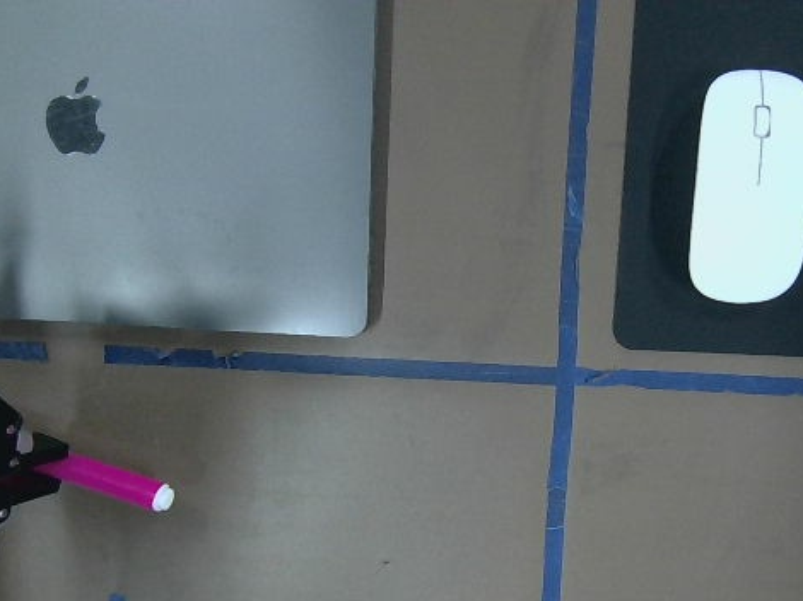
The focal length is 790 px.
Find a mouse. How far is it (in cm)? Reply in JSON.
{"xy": [761, 118], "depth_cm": 38.2}
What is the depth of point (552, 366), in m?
0.42
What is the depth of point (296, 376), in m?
0.43
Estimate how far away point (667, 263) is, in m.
0.41
